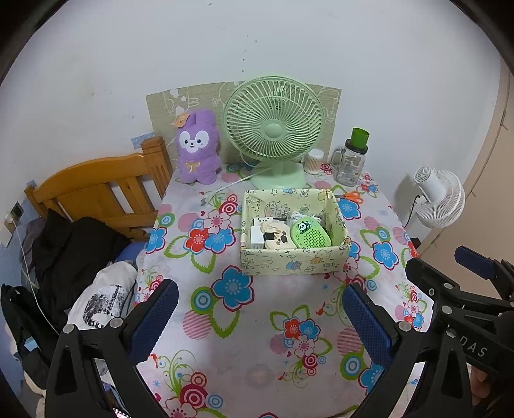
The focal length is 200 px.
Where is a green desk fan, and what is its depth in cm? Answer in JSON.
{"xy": [273, 129], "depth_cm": 35.8}
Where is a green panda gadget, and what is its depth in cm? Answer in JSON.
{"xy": [311, 234], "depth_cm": 38.9}
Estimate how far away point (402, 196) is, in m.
0.837
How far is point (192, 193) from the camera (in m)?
0.553
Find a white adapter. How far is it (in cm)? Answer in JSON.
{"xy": [257, 231], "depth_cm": 39.3}
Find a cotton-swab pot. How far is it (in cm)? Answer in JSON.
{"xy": [312, 161], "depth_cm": 58.3}
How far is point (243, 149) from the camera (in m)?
0.437
